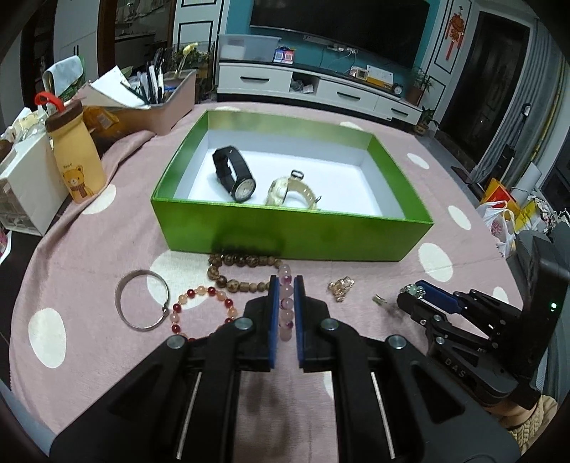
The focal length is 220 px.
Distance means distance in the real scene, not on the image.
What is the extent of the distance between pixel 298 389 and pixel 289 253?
131 millimetres

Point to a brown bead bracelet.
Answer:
(242, 270)

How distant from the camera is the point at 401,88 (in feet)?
5.676

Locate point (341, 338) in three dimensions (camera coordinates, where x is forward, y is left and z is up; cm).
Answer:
(6.9, -2.0, -4.0)

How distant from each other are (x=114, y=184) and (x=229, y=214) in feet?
0.764

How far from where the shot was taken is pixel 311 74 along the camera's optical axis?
4.953 ft

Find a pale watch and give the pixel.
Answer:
(290,192)

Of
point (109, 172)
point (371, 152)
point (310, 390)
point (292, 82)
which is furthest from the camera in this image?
point (292, 82)

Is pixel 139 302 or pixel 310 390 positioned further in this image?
pixel 139 302

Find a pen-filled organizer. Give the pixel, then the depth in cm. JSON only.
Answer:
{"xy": [156, 103], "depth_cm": 32.8}

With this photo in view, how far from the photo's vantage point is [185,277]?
193 millimetres

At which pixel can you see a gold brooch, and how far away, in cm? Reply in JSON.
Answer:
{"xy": [340, 289], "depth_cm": 20.4}

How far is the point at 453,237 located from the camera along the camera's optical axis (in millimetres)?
309

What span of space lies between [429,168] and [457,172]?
1.917 meters

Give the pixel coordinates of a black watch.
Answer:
[233, 173]

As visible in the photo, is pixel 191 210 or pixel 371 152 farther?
pixel 371 152

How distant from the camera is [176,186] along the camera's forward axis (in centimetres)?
21.2

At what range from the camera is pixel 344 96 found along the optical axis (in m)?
1.670

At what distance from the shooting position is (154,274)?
7.23 inches

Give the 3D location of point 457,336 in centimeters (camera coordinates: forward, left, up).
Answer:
(10.8, -12.8, -8.2)

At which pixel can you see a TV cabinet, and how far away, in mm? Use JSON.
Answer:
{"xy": [320, 89], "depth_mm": 1612}

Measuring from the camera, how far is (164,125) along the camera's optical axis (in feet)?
1.135

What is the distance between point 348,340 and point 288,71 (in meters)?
1.905
